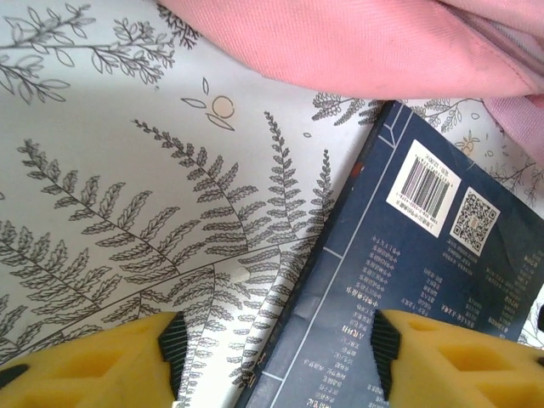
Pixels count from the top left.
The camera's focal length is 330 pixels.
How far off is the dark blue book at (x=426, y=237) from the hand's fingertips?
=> About 3.2 inches from the dark blue book at (x=426, y=237).
